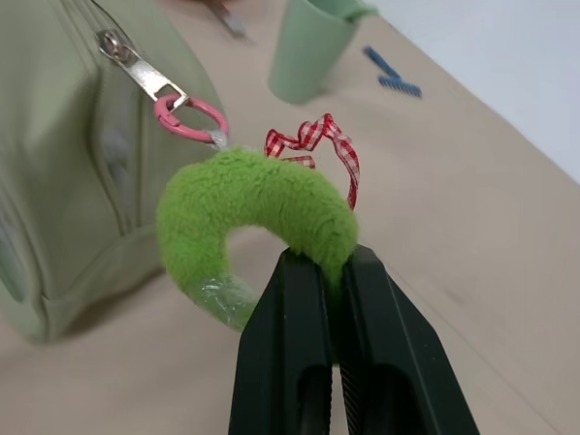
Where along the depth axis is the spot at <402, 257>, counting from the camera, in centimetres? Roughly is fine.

36 centimetres.

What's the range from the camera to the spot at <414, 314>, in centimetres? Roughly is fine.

7 centimetres.

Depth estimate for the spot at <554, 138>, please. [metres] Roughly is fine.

0.56 metres.

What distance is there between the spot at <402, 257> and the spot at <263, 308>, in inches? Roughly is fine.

12 inches.

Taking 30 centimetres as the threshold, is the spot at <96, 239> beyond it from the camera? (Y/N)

N.

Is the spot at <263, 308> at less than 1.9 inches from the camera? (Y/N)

N.

